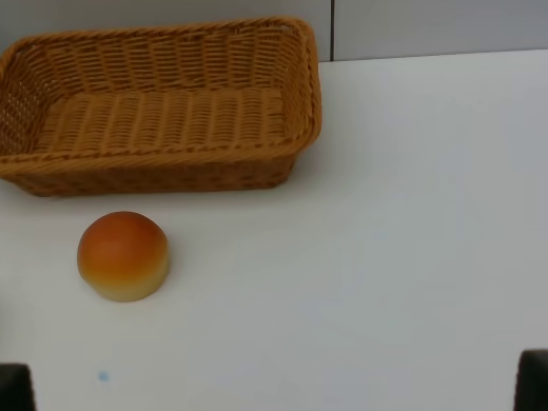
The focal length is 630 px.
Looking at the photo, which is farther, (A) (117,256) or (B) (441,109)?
(B) (441,109)

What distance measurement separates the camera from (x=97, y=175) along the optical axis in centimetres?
51.9

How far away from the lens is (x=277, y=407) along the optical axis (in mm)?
399

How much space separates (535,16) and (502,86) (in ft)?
0.260

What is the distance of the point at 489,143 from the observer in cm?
57.0

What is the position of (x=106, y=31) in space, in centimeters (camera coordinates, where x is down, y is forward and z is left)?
(-16.6, 61.2, 15.9)

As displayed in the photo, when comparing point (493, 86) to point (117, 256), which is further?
point (493, 86)

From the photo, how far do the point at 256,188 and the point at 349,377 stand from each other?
0.644 ft

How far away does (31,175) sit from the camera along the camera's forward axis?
511 mm

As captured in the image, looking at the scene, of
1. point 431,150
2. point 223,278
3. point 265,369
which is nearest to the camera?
point 265,369

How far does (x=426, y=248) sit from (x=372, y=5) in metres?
0.269

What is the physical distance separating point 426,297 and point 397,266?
34 mm

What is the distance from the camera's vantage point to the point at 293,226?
1.688ft

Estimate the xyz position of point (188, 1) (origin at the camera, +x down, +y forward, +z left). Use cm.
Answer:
(-19.7, 62.5, 8.3)

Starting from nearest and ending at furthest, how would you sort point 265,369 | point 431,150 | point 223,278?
point 265,369, point 223,278, point 431,150

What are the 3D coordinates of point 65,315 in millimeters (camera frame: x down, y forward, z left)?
(81, 465, 154)

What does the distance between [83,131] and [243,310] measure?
266 mm

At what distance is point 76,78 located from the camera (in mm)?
636

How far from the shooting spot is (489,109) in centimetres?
60.6

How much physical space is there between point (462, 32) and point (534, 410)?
23.57 inches

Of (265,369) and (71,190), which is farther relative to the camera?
(71,190)

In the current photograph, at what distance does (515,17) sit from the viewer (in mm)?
642

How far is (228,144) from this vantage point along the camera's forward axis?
0.489m
